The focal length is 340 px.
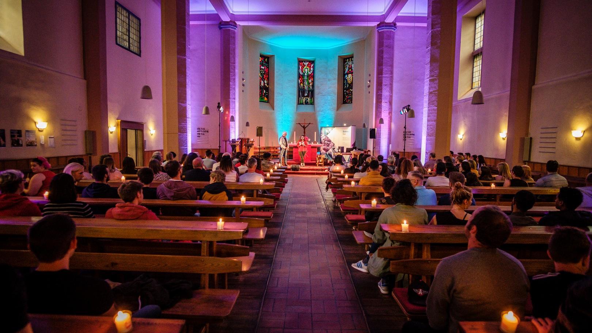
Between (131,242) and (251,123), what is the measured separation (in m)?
18.5

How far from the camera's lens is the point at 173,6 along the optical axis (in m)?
10.1

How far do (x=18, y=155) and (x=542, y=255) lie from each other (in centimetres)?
887

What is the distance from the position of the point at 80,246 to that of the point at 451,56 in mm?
9428

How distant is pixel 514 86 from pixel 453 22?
248 centimetres

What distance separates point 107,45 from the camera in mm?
9945

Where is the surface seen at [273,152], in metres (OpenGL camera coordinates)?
(-1.40, 0.88, -21.78)

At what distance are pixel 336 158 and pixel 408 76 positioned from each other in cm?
1000

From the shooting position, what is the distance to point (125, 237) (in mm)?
2516

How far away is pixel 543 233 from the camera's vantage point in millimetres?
2604

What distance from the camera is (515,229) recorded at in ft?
8.98

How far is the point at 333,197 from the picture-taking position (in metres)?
8.57

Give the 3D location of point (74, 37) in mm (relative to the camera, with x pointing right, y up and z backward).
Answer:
(-5667, 3289, -8797)

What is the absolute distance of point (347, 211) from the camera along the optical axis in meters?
6.03

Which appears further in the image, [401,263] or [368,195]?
[368,195]

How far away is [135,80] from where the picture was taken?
1175 centimetres

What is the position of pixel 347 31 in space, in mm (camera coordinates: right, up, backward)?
(2997, 7815, -19938)

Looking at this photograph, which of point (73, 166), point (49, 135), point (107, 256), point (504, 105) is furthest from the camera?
point (504, 105)

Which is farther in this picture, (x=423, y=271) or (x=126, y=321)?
(x=423, y=271)

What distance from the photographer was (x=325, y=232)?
18.4 ft

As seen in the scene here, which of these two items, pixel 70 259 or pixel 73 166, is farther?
pixel 73 166

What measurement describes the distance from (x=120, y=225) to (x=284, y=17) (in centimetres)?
1592

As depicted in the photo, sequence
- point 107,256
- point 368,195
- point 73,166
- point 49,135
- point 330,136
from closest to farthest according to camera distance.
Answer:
point 107,256 < point 73,166 < point 368,195 < point 49,135 < point 330,136
